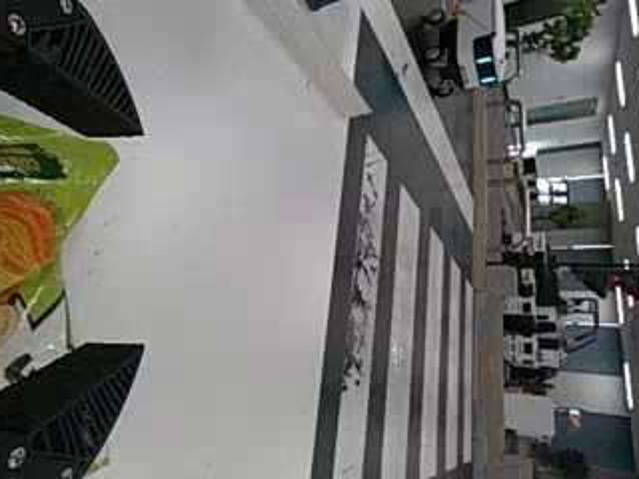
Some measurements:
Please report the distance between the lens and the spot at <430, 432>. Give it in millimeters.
It's roughly 3939 mm from the lens.

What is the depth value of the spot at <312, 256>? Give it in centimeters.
The spot at <312, 256> sits about 61 cm away.

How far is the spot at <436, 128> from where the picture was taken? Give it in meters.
That's 4.76 m.

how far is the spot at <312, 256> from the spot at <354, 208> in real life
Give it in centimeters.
My estimate is 207 cm.

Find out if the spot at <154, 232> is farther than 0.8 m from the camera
no

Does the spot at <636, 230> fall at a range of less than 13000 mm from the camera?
yes

